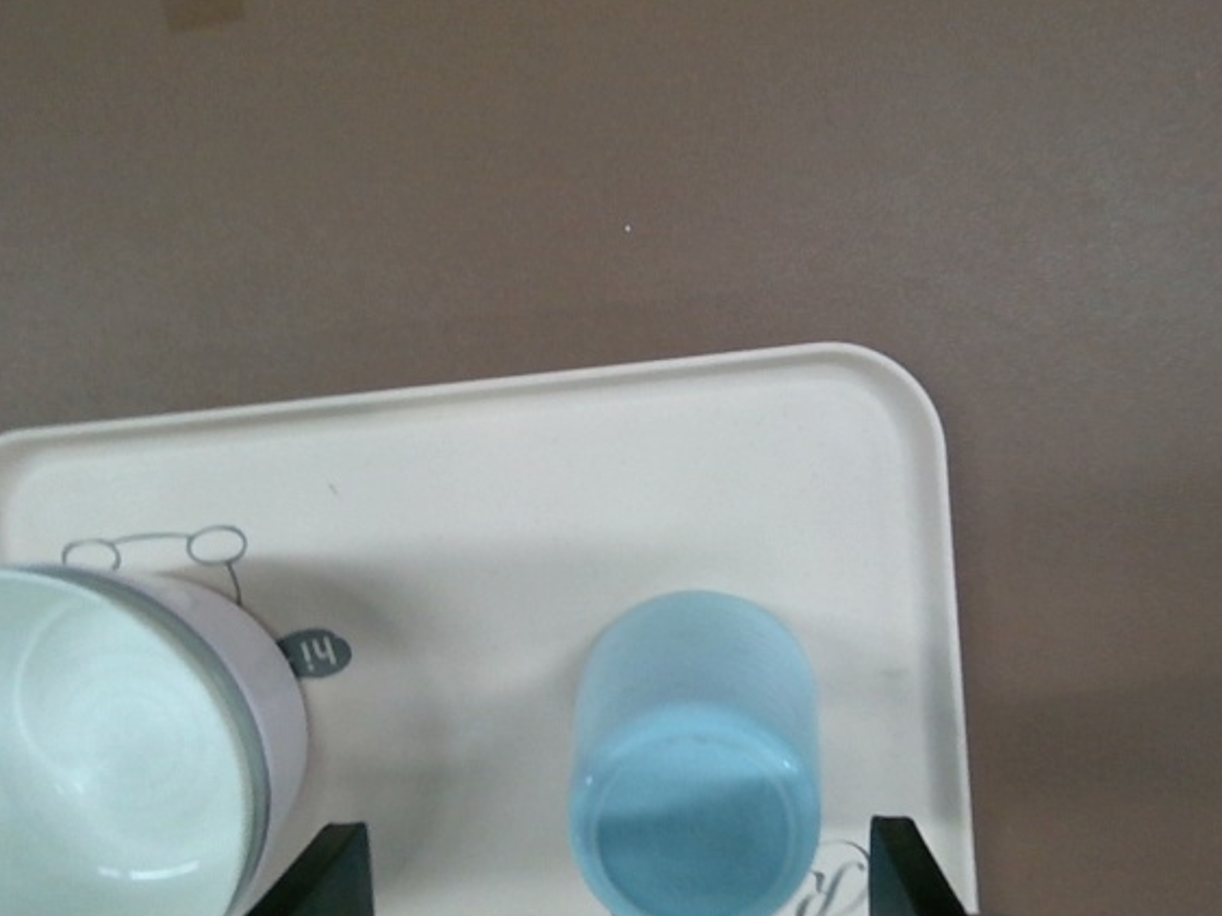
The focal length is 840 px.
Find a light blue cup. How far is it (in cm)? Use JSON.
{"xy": [697, 734], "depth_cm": 18.4}
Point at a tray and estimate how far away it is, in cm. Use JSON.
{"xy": [437, 545], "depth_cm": 26.1}
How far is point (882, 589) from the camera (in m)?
0.260
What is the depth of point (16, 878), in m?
0.247
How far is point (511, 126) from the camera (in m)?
0.249
